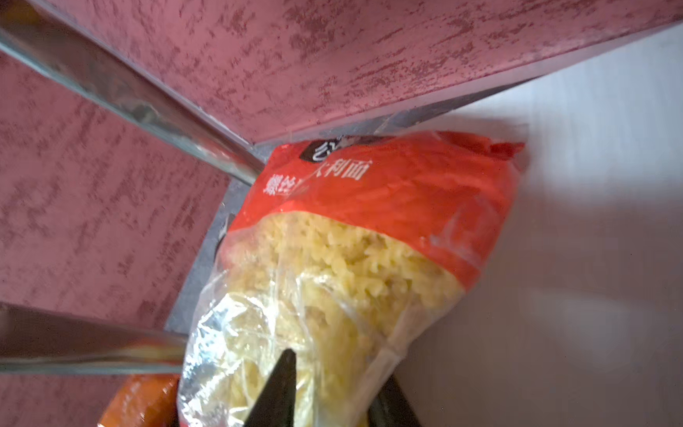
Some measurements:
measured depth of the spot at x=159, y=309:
589 millimetres
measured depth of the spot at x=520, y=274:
115 millimetres
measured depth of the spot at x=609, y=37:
208 millimetres
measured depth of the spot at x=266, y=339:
111 millimetres
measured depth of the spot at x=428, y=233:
88 millimetres
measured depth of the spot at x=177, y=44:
397 millimetres
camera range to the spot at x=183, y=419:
140 millimetres
